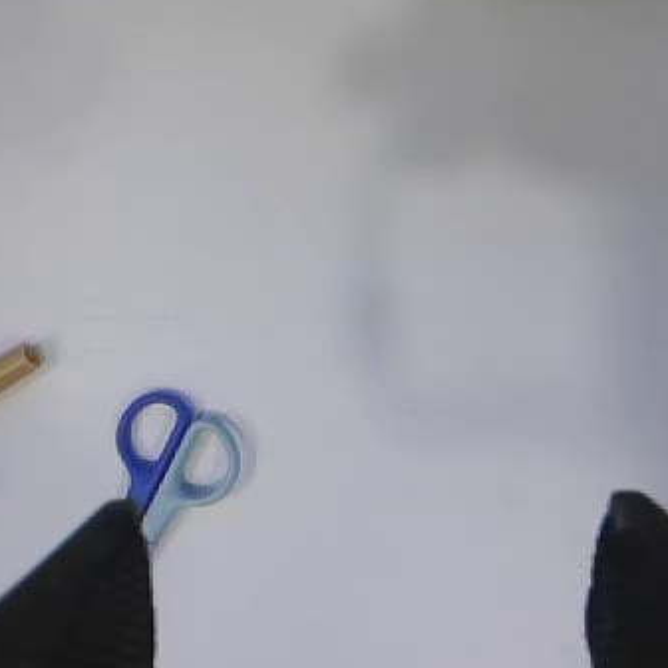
If this photo were flipped vertically, which side would the blue scissors be on, left or right?
A. left B. right
A
Which side, left or right, should the arm veer to avoid clipping the blue scissors?
A. left B. right
B
